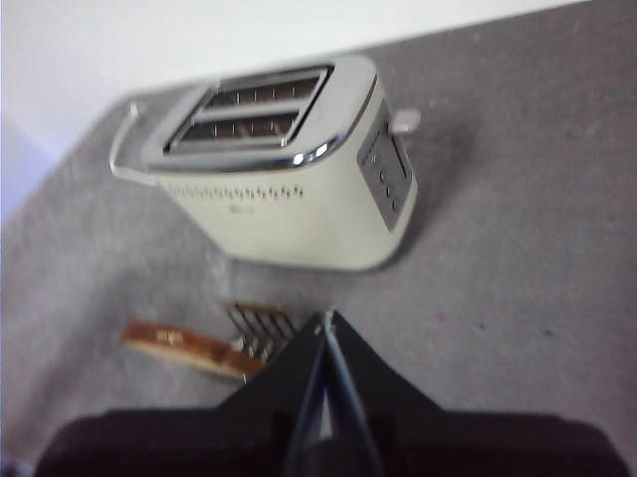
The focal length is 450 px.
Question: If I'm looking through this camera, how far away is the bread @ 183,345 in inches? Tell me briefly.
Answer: The depth at the bread @ 183,345 is 13.3 inches.

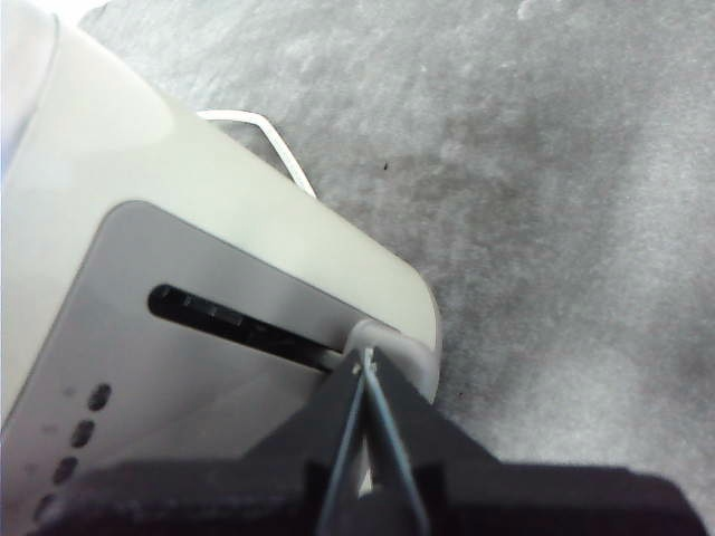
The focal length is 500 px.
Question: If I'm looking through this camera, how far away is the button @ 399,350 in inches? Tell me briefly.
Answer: The depth at the button @ 399,350 is 6.1 inches.

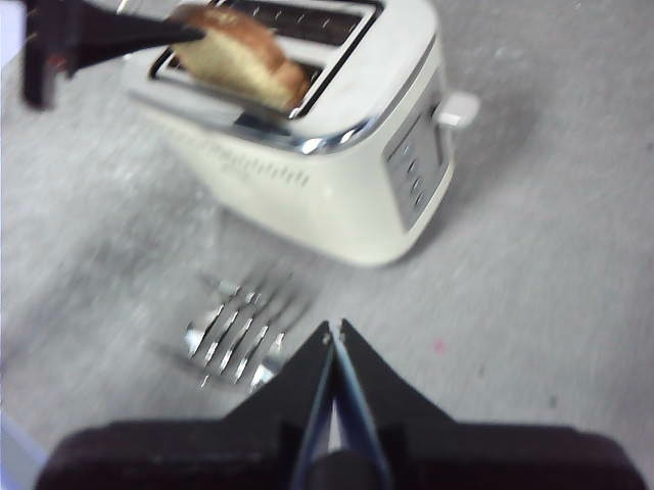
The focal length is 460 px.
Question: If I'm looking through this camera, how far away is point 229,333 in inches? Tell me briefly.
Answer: The depth at point 229,333 is 17.4 inches.

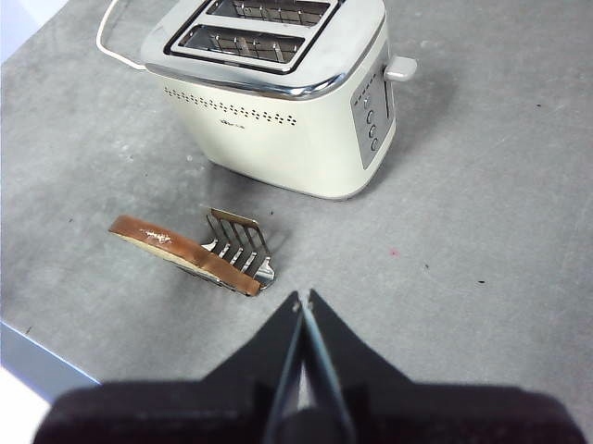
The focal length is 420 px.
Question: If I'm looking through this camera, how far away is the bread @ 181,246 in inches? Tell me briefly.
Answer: The depth at the bread @ 181,246 is 13.8 inches.

